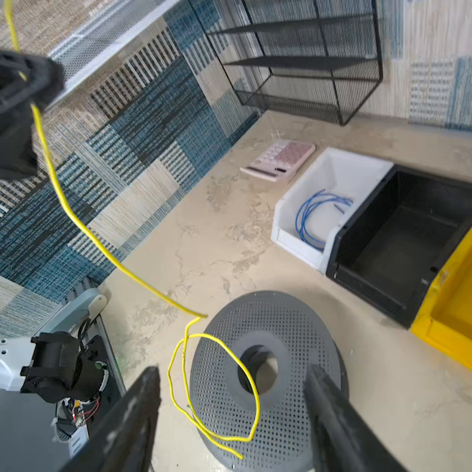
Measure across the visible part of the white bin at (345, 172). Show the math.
True span ≈ 18.9 cm
Edge pixels: (291, 253), (354, 153)
Span in the image = sqrt((354 - 291)^2 + (253 - 153)^2) = 118 px
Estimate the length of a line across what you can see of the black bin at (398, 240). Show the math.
True span ≈ 18.3 cm
Edge pixels: (362, 297), (439, 176)
Span in the image = sqrt((439 - 362)^2 + (297 - 176)^2) = 143 px
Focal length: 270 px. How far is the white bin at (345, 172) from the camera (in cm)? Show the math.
Distance from the camera = focal length * true span / span in the image = 270 * 18.9 / 118 = 43.2 cm
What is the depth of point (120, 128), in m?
0.668
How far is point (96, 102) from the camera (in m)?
0.617
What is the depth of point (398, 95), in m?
0.535
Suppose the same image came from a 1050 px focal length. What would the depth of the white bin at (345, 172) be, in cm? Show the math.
Distance from the camera = focal length * true span / span in the image = 1050 * 18.9 / 118 = 168.2 cm
